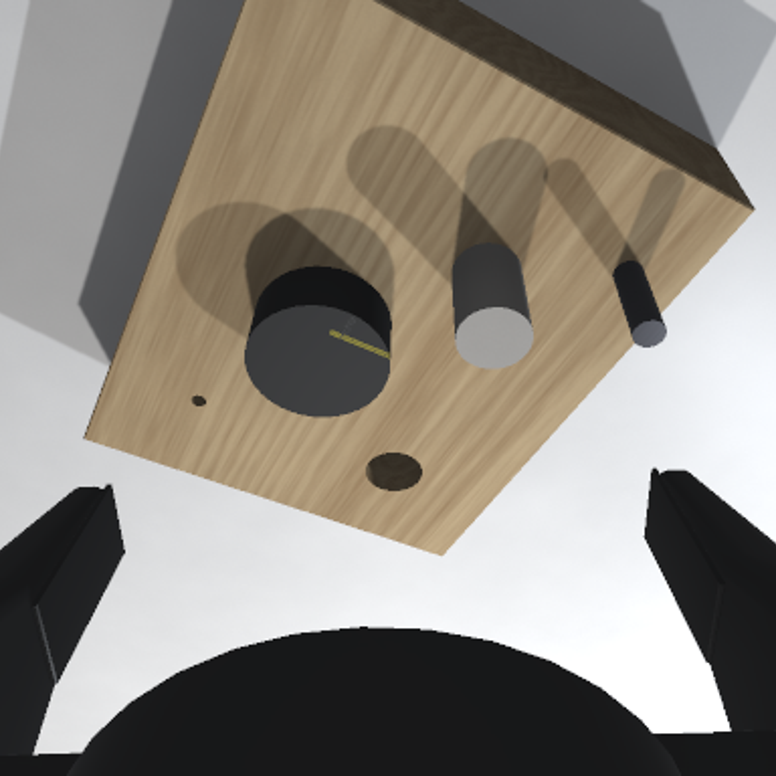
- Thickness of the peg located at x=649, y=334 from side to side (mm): 8
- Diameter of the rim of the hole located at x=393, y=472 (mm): 19
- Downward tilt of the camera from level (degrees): 48
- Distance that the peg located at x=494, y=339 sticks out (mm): 29
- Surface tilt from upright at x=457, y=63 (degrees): 90
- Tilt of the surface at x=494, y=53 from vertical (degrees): 1
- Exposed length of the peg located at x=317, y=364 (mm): 18
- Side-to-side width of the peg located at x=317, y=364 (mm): 39
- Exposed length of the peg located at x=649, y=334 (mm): 26
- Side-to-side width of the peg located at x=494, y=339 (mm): 19
